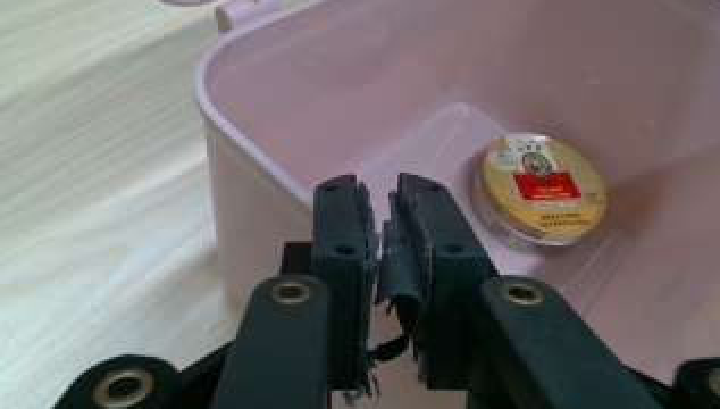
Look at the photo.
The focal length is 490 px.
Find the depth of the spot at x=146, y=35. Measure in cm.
It's 31.5 cm away.
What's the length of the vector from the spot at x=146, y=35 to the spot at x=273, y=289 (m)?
Around 0.300 m.
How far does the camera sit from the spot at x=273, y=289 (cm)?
Looks like 7.4 cm.
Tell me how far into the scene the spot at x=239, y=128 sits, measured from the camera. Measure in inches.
Depth: 7.0 in.
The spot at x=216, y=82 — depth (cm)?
It's roughly 14.7 cm from the lens.
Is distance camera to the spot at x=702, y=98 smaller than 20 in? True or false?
True
